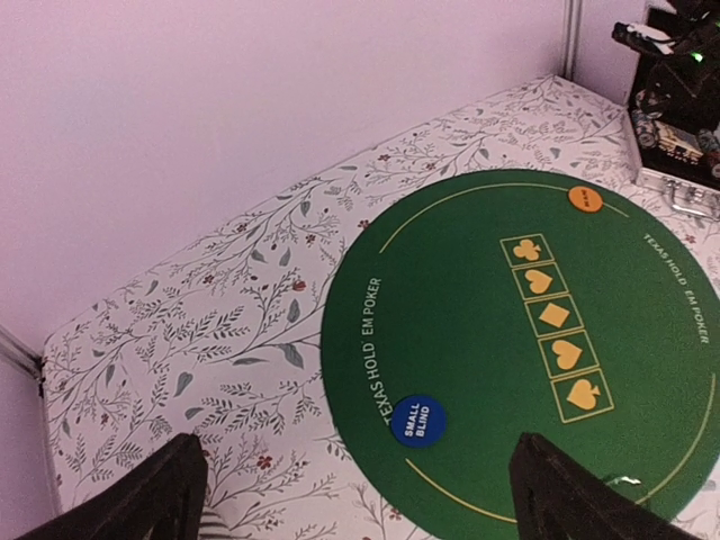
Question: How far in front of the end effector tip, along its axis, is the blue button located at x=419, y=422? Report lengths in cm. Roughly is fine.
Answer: 16 cm

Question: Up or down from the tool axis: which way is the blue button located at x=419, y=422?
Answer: down

